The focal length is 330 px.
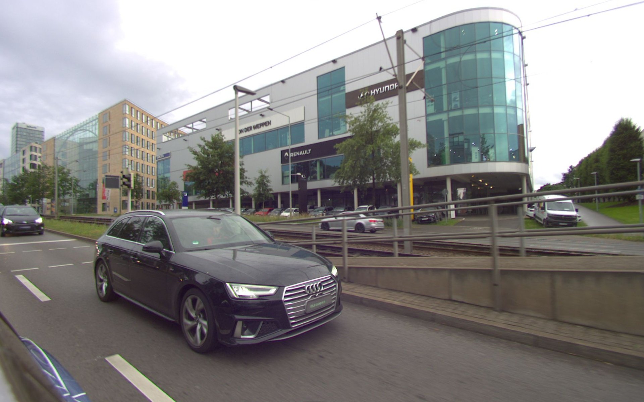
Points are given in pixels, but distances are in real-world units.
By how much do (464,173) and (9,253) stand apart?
3442 centimetres

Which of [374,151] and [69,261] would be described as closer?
[69,261]

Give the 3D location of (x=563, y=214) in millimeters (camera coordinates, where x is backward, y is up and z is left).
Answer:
(-24822, -1041, -18289)

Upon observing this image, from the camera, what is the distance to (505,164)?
33555 millimetres

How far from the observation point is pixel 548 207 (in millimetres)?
25953

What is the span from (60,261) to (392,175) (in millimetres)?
21239

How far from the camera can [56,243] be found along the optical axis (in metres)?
13.9

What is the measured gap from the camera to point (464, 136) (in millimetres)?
34257

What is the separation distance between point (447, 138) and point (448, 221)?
29.5 ft

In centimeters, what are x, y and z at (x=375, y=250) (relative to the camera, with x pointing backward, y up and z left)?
(-1218, -177, -212)

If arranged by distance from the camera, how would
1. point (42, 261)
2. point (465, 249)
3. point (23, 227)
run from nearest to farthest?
1. point (42, 261)
2. point (465, 249)
3. point (23, 227)

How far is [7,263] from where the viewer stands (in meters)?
8.97

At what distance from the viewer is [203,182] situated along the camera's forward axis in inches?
1684

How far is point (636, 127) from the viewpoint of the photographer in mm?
41936

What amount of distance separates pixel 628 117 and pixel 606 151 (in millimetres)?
5761

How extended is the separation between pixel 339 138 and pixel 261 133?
50.6ft

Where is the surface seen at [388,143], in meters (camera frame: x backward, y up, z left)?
(-27.25, 4.47, -5.85)

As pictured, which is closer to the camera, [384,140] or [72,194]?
[384,140]

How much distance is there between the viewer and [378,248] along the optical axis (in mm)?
12698

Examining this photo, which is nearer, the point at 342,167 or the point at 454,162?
the point at 342,167

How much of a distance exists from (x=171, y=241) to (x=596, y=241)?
21.9 meters

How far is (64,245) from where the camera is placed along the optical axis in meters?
13.0

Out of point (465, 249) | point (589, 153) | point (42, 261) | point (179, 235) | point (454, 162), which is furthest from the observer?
point (589, 153)
